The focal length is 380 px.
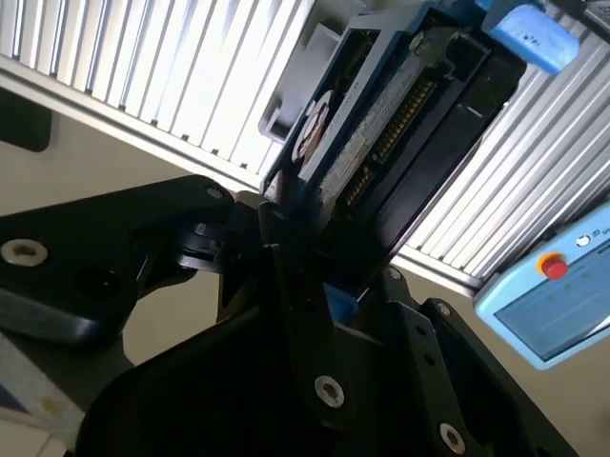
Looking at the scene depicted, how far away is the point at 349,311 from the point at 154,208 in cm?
6.5

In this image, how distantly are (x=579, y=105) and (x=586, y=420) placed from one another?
234.1cm

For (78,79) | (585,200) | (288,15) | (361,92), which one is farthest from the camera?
(585,200)

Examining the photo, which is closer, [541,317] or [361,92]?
[361,92]

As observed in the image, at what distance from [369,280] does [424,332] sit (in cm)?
2.7

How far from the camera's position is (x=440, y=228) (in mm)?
533

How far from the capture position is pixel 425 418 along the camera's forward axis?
0.232 feet

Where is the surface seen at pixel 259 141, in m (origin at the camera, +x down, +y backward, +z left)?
(-0.108, -0.476, 0.055)

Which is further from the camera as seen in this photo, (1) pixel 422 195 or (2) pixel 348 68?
(2) pixel 348 68

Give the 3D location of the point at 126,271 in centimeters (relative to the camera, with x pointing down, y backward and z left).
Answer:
(0.9, -7.4, 3.5)

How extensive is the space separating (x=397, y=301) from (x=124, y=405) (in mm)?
78

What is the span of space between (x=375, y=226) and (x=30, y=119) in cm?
148.3

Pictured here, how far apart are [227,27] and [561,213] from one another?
1.625ft

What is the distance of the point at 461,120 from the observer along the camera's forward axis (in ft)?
0.328

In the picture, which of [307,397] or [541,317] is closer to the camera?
[307,397]

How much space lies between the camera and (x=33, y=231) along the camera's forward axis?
0.071 metres

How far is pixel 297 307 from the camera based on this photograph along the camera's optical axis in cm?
8.3

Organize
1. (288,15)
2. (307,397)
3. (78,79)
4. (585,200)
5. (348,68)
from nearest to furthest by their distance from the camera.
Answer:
(307,397), (348,68), (288,15), (78,79), (585,200)

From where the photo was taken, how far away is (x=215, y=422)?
0.061 metres

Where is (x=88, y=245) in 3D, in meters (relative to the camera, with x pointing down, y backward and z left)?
(0.004, -0.074, 0.043)

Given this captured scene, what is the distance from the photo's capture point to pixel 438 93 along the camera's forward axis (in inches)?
3.98

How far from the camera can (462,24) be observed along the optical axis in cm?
10.6

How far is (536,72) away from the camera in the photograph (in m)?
0.425
